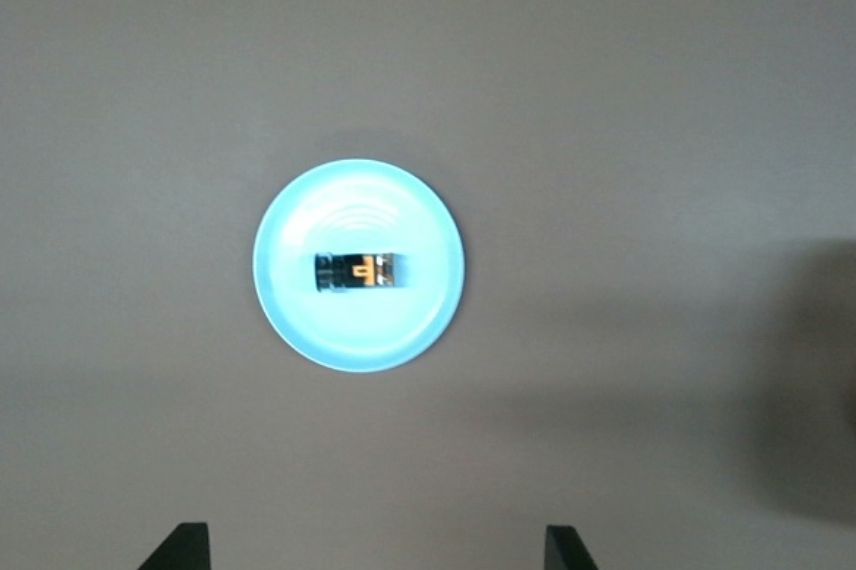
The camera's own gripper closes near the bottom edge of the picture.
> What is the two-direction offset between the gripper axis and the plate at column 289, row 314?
10.4 cm to the left; 5.6 cm up
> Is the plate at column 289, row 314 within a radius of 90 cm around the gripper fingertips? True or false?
true
